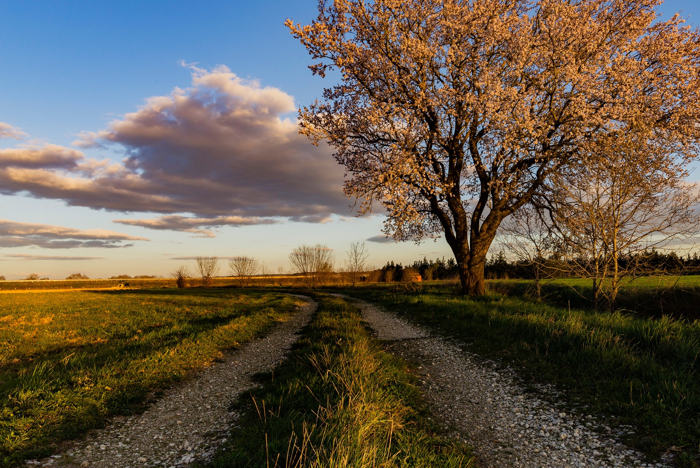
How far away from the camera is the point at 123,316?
70.8ft

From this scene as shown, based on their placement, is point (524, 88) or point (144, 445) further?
point (524, 88)

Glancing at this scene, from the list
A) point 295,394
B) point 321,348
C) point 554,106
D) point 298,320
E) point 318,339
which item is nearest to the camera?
point 295,394

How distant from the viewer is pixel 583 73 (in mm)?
15517

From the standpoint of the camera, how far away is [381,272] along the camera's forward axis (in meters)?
58.4

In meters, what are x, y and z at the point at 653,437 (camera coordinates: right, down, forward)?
(4.48, 2.99, 5.61)

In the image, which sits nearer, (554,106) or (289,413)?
(289,413)

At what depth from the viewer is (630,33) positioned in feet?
54.6

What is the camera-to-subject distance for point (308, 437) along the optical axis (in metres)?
5.11

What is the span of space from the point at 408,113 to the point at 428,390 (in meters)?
13.1

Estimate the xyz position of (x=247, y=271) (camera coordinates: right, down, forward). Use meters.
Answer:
(-17.37, 6.24, 68.53)

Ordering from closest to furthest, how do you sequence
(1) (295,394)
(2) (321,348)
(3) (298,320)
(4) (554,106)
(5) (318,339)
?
(1) (295,394) < (2) (321,348) < (5) (318,339) < (4) (554,106) < (3) (298,320)

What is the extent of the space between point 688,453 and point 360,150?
1714 cm

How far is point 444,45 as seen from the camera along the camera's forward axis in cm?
1862

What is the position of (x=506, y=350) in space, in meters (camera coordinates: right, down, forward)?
(4.28, 3.14, 10.50)

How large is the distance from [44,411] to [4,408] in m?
0.70

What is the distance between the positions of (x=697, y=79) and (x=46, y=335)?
29433 millimetres

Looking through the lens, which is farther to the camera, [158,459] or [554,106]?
[554,106]

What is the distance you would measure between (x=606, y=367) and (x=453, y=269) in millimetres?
39010

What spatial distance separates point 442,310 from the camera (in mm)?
17012

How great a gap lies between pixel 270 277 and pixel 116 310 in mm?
50123

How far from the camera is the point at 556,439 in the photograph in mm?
6149

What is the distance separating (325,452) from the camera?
15.2ft
